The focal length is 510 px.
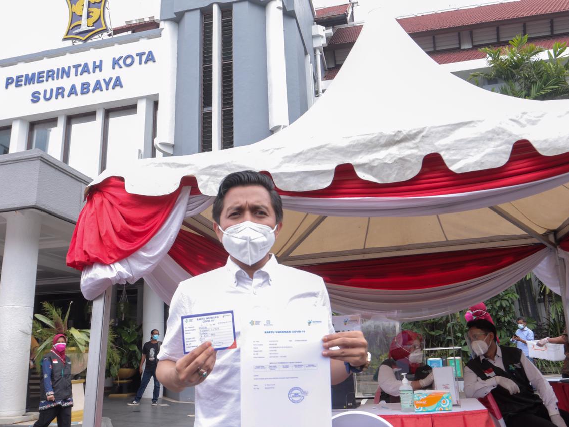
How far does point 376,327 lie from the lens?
4.28 meters

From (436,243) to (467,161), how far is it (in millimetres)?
3170

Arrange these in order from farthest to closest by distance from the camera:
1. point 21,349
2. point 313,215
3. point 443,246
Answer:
point 21,349 → point 443,246 → point 313,215

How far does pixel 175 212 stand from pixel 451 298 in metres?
4.08

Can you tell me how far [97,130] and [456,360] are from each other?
1274cm

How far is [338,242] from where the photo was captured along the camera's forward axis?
612cm

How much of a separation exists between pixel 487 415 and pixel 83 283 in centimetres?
300

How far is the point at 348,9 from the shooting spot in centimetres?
2137

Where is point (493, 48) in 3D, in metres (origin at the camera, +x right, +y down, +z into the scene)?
(7.70, -6.08, 18.56)

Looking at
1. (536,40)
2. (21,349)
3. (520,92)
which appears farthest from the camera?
(536,40)

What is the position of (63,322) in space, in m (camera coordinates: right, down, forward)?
(-3.97, 1.95, 9.12)

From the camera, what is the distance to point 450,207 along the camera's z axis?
11.5 feet

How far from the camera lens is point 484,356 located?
4423 mm

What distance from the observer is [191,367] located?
146 centimetres

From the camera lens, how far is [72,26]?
15.7m

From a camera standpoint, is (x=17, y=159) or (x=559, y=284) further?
(x=17, y=159)

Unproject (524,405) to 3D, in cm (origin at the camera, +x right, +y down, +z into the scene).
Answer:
(202, 161, 423)

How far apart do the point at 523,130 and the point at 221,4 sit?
12.9 meters

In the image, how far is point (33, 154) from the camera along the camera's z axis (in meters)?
9.10

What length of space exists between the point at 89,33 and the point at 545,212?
1451 centimetres

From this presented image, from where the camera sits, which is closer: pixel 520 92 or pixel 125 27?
pixel 520 92

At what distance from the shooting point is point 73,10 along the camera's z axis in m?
15.9

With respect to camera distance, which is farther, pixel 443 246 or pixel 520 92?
pixel 520 92
